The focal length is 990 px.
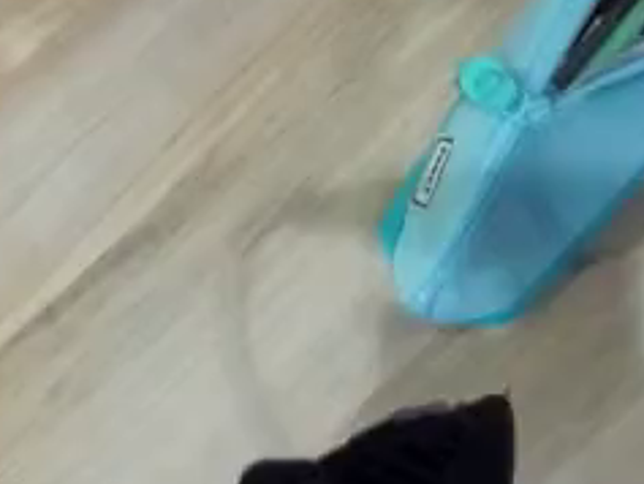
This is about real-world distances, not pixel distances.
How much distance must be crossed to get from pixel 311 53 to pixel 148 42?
0.255 feet

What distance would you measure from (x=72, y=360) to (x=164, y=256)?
0.068 m

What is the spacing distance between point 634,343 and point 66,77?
30.3cm

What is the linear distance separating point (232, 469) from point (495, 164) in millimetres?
214

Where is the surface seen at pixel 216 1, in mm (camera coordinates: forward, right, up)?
(507, -48, 113)

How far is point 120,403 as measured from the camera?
1.669 ft

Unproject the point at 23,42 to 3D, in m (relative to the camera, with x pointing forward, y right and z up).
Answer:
(0.522, -0.138, 0.093)

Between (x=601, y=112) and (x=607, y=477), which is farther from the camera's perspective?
(x=607, y=477)

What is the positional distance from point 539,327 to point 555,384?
0.030m

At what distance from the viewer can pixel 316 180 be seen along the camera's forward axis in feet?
1.630

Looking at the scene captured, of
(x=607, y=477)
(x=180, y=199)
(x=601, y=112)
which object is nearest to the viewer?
(x=601, y=112)

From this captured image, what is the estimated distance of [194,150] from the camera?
507 millimetres

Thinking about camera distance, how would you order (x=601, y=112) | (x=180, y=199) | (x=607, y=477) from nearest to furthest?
(x=601, y=112) < (x=607, y=477) < (x=180, y=199)

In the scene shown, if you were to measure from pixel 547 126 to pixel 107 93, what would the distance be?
0.747ft

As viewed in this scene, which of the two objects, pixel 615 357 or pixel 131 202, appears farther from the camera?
pixel 131 202

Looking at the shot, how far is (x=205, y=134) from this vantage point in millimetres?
506

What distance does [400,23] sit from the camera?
0.493 meters

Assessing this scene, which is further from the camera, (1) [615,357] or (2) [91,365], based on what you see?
(2) [91,365]

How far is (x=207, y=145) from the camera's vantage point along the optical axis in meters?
0.506

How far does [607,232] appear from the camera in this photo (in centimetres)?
47.1

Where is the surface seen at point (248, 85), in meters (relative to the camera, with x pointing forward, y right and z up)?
(0.504, -0.033, 0.074)

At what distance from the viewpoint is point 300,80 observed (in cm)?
50.0

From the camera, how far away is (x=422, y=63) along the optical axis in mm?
490
